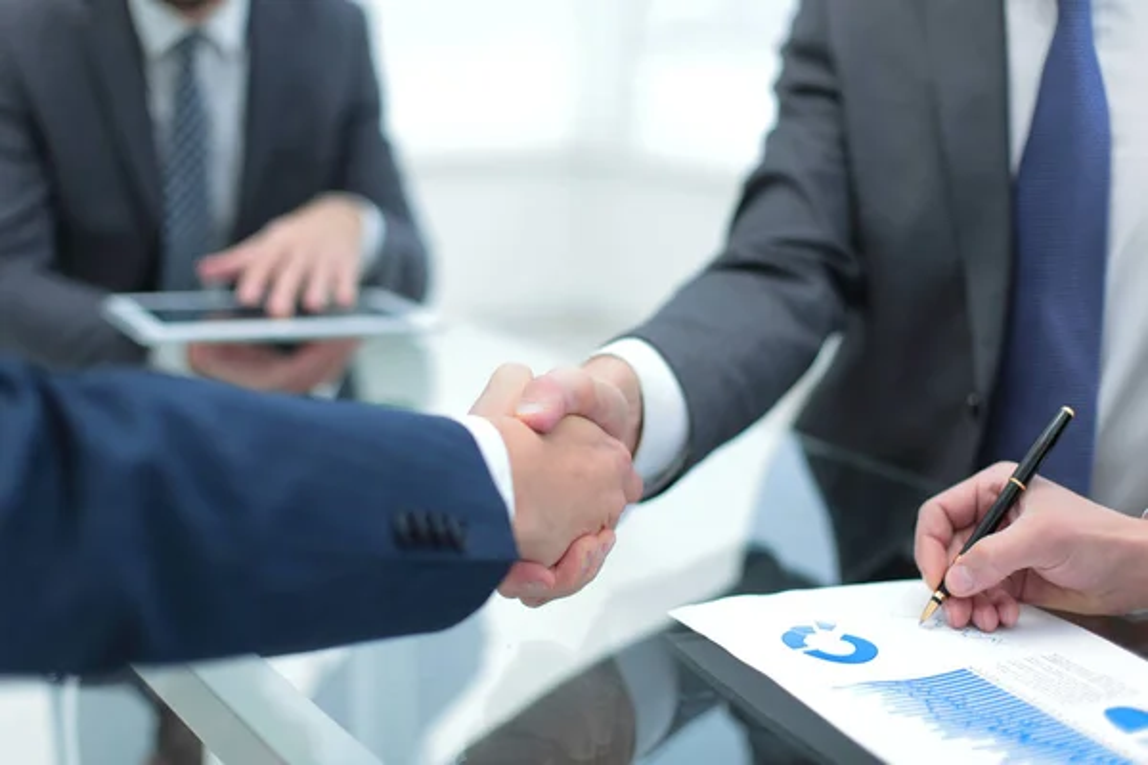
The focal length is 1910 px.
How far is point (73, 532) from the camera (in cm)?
74.6
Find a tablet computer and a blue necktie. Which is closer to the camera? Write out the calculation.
Tablet computer: at (253, 320), depth: about 142.3 cm
Blue necktie: at (186, 178), depth: about 163.3 cm
Compare the depths: 142.3 < 163.3
Closer to the camera: tablet computer
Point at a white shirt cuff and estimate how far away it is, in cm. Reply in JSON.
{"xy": [655, 408], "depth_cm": 106.5}
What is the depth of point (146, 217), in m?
1.615
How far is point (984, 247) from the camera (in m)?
1.107
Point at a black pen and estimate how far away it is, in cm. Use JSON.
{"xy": [1007, 498], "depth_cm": 92.1}
